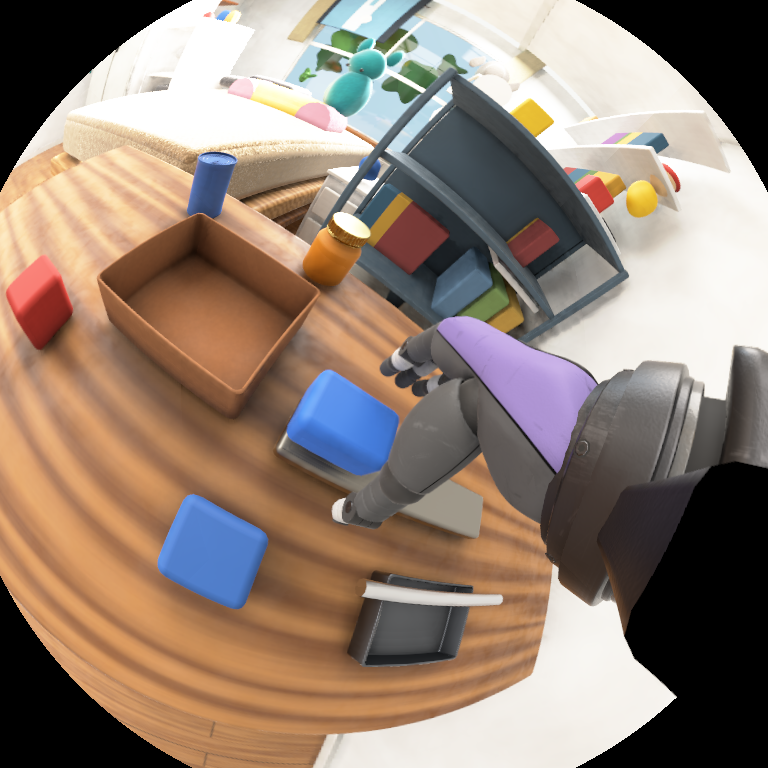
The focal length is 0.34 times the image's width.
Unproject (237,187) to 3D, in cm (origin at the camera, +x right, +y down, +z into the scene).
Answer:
(-58.0, -77.8, 69.7)

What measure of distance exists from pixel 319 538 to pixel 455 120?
4.542 feet

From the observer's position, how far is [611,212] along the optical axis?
80.9 cm

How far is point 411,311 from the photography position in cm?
137.0

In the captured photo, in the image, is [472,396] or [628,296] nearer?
[472,396]

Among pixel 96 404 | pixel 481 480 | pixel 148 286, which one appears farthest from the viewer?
pixel 481 480

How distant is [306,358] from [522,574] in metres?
0.49

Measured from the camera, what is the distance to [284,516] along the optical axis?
0.19 metres

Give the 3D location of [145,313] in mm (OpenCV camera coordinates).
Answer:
(-235, -69, 171)

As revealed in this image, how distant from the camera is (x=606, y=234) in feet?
1.78

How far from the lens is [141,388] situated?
0.15 metres

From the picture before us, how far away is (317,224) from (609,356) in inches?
60.30

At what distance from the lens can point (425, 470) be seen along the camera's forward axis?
0.09m

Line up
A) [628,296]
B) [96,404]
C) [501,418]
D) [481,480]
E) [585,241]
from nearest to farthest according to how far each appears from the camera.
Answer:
[501,418] < [96,404] < [481,480] < [628,296] < [585,241]

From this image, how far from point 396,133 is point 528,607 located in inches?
47.83

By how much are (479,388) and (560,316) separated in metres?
1.04

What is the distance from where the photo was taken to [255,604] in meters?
0.14

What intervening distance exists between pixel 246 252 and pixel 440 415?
260mm

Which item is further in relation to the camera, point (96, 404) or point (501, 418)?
point (96, 404)

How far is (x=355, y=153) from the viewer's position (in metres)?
1.37

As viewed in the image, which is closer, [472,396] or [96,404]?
[472,396]

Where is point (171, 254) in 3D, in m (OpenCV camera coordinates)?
(-0.232, -0.141, 0.189)

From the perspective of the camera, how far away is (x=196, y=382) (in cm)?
16.2
